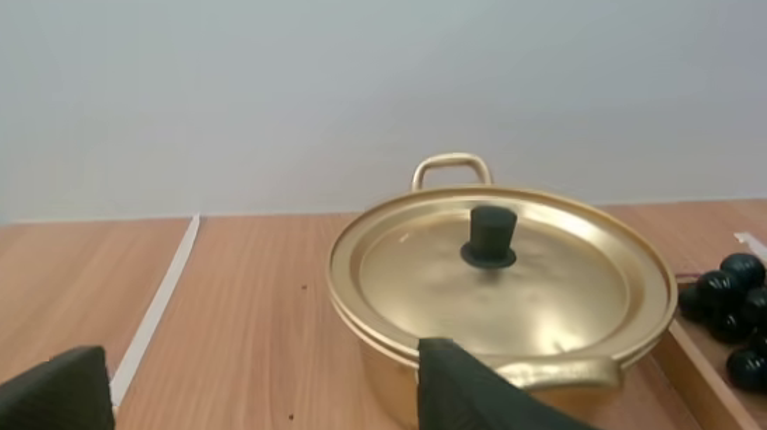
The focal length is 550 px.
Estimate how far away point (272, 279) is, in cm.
42.0
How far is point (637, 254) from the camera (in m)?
0.285
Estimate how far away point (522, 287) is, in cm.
26.3
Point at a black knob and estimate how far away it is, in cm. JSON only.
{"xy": [488, 250], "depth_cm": 27.8}
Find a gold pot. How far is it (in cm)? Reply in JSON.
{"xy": [553, 292], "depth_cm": 26.2}
